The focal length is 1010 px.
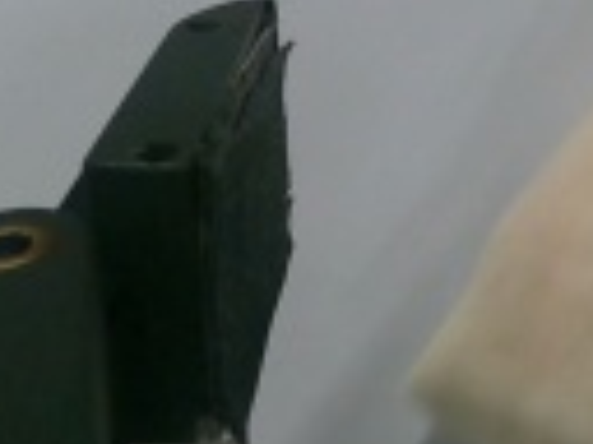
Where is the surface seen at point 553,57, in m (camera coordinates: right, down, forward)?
(0.046, -0.029, 0.173)

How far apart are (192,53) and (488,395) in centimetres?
7.2

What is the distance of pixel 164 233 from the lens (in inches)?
3.12

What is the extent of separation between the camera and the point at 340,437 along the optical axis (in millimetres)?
147

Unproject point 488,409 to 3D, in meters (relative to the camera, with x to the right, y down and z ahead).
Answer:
(0.027, 0.026, 0.143)

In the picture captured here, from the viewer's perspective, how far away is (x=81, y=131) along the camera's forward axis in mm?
175

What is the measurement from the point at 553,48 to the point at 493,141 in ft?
0.075

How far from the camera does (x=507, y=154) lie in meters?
0.165

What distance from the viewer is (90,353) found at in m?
0.067

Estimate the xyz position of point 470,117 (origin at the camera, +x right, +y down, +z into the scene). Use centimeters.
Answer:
(3.0, -1.8, 16.9)

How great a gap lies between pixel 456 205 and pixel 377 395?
3.3cm

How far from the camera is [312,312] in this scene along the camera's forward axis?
15.6 cm

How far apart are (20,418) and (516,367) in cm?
9.4

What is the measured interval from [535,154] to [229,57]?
8.4cm

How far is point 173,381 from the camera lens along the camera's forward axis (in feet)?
0.274

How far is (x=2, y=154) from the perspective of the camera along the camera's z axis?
0.174m

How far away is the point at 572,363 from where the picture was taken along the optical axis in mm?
143

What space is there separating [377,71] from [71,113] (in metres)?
0.053
